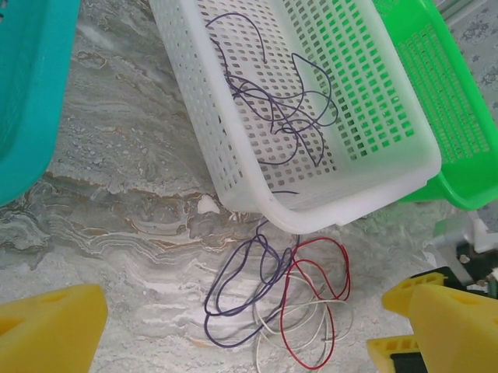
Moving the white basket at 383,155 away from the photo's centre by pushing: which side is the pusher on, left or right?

left

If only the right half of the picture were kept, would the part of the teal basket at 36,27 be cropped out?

yes

